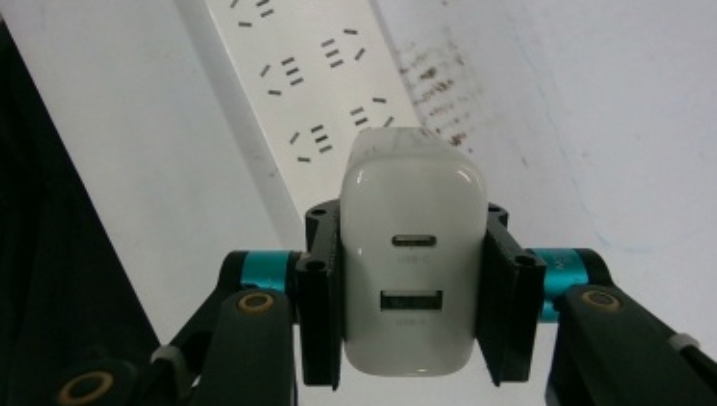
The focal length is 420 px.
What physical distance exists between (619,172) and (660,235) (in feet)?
0.164

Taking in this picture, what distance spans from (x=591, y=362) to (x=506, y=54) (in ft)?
0.792

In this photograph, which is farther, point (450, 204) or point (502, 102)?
point (502, 102)

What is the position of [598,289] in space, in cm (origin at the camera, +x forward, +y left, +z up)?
(7.4, -4.3, -1.6)

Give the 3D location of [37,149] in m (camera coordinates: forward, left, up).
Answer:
(0.392, 0.302, 0.051)

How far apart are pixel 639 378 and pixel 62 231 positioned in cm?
44.0

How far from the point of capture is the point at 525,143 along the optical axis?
267 mm

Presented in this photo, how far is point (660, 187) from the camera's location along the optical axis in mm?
267

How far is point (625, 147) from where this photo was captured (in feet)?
0.871

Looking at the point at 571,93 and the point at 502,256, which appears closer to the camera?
the point at 502,256

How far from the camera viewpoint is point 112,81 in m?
0.272

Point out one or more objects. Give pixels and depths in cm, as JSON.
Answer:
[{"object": "white USB charger", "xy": [412, 270], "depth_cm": 9.3}]

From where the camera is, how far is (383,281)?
0.094 meters

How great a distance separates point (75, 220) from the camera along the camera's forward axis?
1.211ft

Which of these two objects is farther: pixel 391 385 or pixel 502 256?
pixel 391 385

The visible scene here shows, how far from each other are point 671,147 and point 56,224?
491 millimetres

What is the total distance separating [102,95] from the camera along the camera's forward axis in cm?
27.3

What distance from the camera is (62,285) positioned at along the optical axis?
13.96 inches
